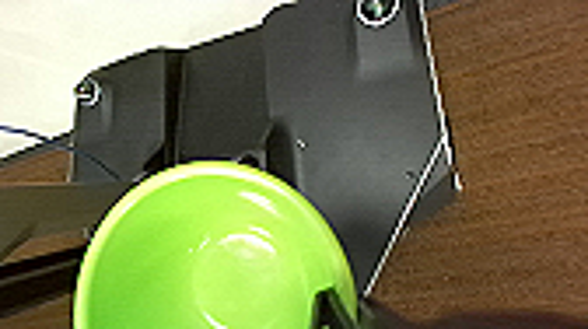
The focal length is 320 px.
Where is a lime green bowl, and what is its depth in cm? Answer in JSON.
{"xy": [215, 253], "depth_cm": 17.6}
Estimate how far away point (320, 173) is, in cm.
42.5
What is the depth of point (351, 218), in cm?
40.0
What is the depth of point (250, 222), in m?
0.168
